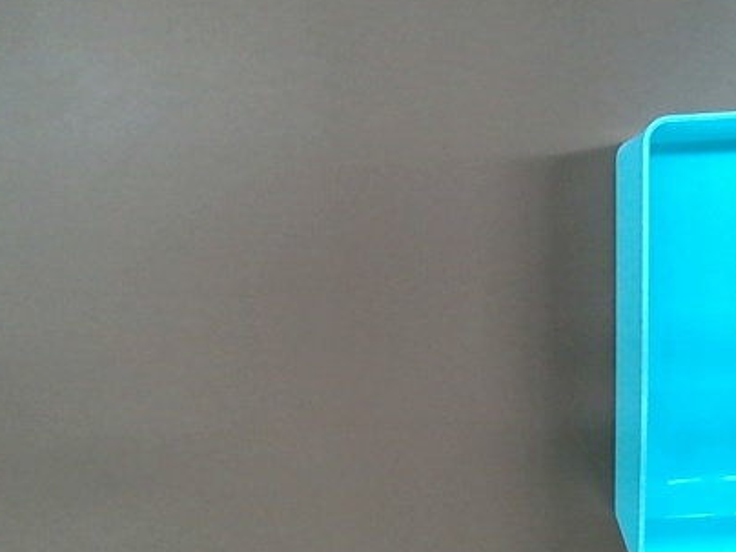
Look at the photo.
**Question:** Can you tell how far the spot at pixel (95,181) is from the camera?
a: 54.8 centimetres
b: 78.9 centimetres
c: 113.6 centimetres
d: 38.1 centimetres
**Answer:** a: 54.8 centimetres

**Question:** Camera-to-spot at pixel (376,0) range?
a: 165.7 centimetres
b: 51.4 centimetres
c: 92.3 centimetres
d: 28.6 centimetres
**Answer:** b: 51.4 centimetres

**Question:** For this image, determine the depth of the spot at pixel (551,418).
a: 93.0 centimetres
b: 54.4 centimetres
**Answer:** b: 54.4 centimetres

